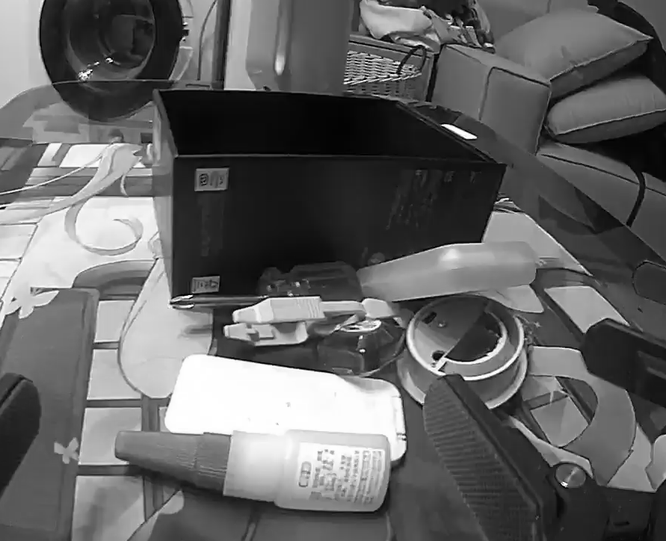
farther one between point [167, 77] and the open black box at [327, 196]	point [167, 77]
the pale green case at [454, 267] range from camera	16.6 cm
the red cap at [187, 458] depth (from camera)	12.4 cm
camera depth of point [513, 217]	37.5 cm
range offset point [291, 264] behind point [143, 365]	3.9 cm
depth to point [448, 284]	16.9 cm
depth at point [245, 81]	47.2 cm
